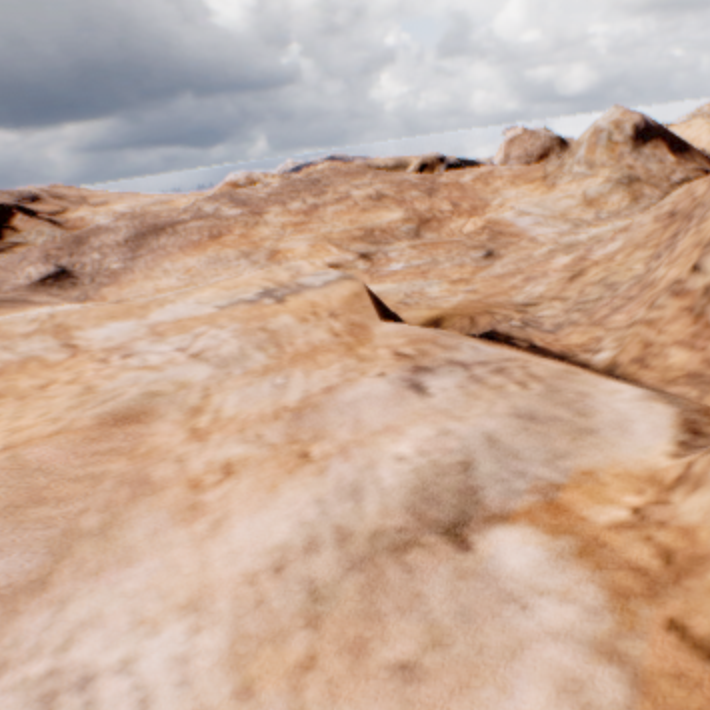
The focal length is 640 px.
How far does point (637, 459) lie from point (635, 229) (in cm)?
635

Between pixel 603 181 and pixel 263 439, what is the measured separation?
64.3ft

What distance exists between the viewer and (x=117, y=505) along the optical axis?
415 cm

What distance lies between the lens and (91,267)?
16864mm

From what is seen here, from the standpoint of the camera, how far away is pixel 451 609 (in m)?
2.73

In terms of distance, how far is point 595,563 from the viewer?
9.37 ft

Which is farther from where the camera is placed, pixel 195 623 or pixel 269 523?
pixel 269 523

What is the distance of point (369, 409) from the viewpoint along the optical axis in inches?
192

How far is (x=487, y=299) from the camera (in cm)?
1040

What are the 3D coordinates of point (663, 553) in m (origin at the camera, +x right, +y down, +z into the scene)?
(1.49, 0.95, 2.83)

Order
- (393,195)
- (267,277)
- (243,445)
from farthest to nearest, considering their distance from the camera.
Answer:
(393,195), (267,277), (243,445)

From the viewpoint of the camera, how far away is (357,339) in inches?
253

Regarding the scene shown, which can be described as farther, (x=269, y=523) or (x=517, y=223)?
(x=517, y=223)

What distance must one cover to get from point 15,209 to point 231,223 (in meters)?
22.8

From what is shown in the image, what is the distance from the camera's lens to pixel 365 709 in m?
2.30

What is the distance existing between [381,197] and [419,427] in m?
19.3

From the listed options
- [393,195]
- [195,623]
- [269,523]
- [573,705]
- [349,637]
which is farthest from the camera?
[393,195]

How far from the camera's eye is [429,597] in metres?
2.84

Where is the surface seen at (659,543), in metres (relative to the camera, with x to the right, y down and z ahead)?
(1.51, 0.93, 2.91)

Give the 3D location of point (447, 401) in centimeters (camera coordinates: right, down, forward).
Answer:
(72, 37, 486)

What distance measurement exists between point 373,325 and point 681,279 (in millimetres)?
3219

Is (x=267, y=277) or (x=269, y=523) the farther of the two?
(x=267, y=277)

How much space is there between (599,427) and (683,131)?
5576 cm
